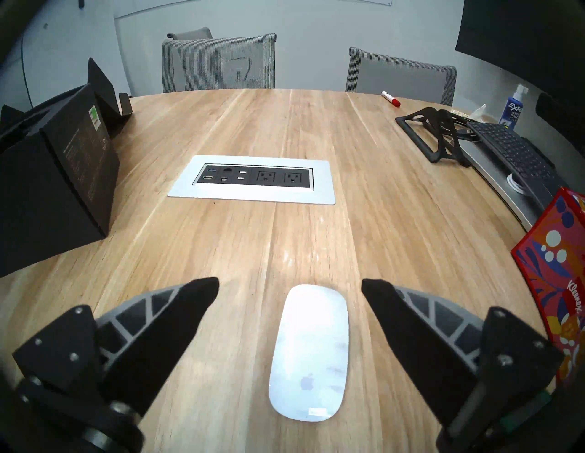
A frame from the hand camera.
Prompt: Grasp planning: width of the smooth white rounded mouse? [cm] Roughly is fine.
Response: about 6 cm

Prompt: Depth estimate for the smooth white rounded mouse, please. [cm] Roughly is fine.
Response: about 16 cm

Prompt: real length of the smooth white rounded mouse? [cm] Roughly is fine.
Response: about 11 cm

